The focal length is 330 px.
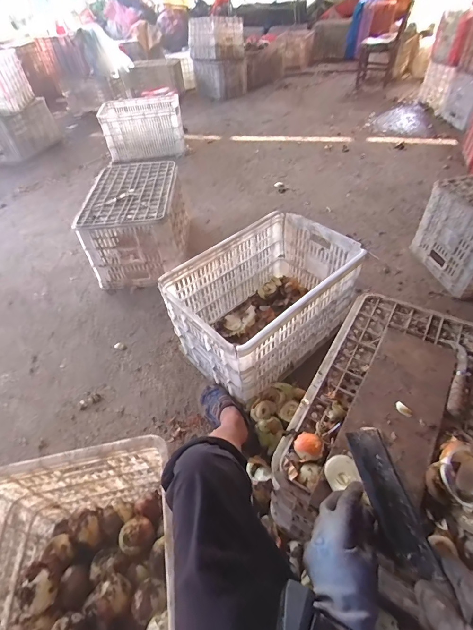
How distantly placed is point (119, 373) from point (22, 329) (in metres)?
0.401

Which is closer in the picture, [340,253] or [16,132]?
[340,253]

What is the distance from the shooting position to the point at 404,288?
3.803 ft

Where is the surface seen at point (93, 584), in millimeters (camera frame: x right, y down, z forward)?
(-267, 504, 615)

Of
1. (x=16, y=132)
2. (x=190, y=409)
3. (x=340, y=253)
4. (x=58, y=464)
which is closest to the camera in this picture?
(x=58, y=464)

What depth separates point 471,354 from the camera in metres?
0.634

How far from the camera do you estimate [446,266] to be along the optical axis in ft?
3.774

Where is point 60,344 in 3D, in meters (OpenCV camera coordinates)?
(-0.557, 0.092, 1.044)

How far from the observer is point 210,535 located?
37.7 cm

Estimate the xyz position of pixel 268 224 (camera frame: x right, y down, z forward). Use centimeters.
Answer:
(10.2, -29.0, 105.3)

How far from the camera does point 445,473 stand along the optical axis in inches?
18.76

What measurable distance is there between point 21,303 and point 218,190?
1040 millimetres

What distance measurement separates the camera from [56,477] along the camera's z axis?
606 millimetres

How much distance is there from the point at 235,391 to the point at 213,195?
46.60 inches

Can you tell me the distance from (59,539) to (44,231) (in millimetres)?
1340

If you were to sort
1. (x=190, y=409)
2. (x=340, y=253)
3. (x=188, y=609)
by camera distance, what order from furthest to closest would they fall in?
(x=340, y=253), (x=190, y=409), (x=188, y=609)

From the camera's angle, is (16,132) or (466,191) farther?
(16,132)

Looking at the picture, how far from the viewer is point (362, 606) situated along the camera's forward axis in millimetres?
335

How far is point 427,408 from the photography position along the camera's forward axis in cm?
54.9

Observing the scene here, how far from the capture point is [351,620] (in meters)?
0.333

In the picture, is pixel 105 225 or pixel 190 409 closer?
pixel 190 409

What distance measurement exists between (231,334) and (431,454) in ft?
2.125

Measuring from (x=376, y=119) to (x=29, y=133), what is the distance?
234.2cm
